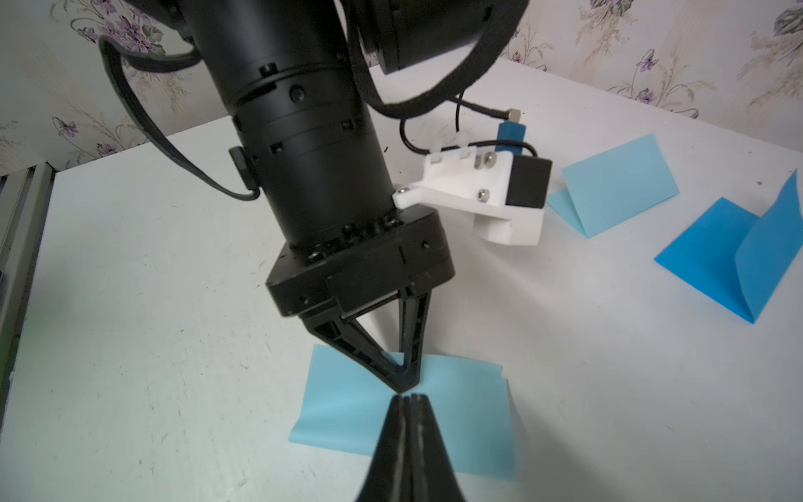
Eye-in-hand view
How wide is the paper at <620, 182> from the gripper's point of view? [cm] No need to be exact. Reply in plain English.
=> In reality, the paper at <620, 182> is 6cm wide.
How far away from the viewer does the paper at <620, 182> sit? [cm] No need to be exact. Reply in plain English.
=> The paper at <620, 182> appears at a camera distance of 26cm.
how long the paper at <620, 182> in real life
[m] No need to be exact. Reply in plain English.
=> The estimated length of the paper at <620, 182> is 0.12m.
